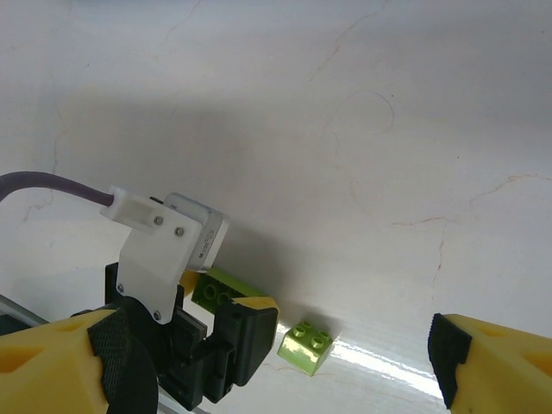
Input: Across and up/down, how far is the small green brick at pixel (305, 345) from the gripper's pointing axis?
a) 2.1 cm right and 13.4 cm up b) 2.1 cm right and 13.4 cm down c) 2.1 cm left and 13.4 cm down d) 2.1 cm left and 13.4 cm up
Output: b
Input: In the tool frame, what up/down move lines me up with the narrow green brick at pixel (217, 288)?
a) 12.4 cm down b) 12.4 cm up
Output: a
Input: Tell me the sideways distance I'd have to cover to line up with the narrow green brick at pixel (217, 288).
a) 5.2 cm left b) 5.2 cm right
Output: a
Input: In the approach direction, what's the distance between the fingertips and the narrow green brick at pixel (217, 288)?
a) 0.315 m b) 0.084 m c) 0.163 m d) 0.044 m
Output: c
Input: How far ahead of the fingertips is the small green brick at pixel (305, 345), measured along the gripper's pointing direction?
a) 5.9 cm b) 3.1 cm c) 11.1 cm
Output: c
